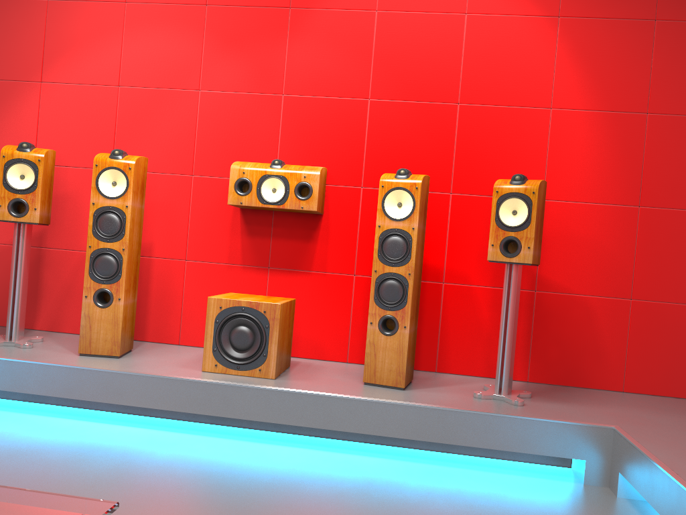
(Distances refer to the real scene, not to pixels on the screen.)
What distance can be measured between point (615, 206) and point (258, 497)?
7.79ft

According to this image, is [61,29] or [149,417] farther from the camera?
[61,29]

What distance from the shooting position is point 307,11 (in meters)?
3.40

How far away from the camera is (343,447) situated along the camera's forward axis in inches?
105

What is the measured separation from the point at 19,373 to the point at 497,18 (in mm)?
3045

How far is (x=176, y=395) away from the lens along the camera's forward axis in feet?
8.77

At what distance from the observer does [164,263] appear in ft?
11.5

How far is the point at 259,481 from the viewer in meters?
2.21

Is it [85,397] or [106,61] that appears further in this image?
[106,61]

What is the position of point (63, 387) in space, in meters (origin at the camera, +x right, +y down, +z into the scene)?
(-1.29, 0.60, 2.74)

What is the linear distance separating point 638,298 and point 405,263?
53.4 inches

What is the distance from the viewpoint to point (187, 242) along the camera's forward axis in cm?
349

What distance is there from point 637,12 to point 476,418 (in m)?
2.34

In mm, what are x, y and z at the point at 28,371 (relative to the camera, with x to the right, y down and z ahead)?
(-1460, 530, 2759)

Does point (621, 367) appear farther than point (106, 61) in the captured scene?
No

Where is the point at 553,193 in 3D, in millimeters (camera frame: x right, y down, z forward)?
(1149, -349, 3240)

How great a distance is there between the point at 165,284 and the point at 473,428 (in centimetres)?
197

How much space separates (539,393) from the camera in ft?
9.82

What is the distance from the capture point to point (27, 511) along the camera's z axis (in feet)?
1.26

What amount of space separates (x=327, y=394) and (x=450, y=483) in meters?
0.62

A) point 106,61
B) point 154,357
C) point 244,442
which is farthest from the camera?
point 106,61

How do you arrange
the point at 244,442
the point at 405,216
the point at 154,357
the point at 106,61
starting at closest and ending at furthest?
the point at 244,442 < the point at 405,216 < the point at 154,357 < the point at 106,61

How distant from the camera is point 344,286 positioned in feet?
11.1
